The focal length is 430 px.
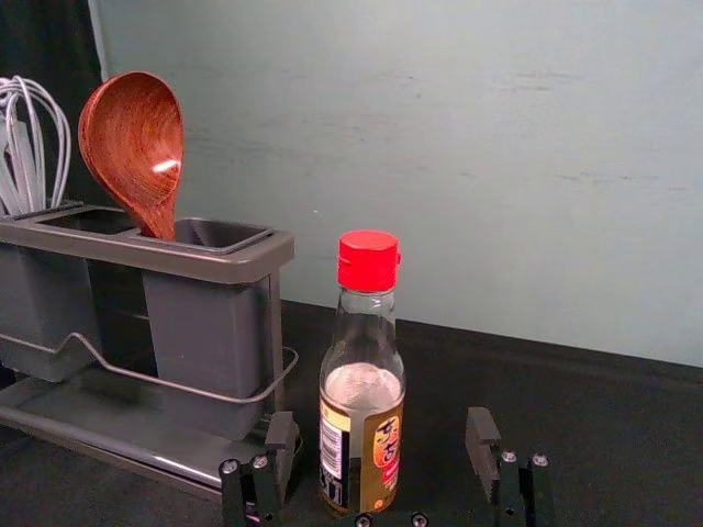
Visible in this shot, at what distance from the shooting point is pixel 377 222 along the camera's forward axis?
794mm

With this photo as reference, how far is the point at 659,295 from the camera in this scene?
2.284ft

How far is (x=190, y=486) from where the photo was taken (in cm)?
27.0

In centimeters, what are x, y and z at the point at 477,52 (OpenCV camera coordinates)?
(19.2, -32.3, 65.3)

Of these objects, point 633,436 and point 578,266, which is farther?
point 578,266

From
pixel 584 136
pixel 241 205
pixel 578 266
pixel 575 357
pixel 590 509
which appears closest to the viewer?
pixel 590 509

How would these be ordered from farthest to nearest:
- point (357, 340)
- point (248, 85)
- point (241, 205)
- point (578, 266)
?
1. point (241, 205)
2. point (248, 85)
3. point (578, 266)
4. point (357, 340)

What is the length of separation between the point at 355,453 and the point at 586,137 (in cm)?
61.8

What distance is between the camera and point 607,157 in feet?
2.134

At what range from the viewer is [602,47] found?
605 millimetres

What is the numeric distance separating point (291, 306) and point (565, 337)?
0.528 meters

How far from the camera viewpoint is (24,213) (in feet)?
0.926

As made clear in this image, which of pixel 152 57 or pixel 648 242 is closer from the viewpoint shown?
pixel 648 242

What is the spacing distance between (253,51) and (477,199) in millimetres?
466

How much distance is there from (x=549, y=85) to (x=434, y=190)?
9.15 inches

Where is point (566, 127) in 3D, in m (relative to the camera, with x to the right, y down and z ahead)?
(0.327, -0.208, 0.653)

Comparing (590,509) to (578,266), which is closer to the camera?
(590,509)

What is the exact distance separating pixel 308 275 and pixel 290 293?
0.062 metres

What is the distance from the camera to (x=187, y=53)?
0.786m

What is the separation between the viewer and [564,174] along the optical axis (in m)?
0.676

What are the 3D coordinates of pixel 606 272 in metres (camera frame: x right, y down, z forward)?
(0.422, 0.014, 0.708)

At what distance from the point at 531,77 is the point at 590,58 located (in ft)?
0.263

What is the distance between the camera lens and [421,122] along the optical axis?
713 millimetres
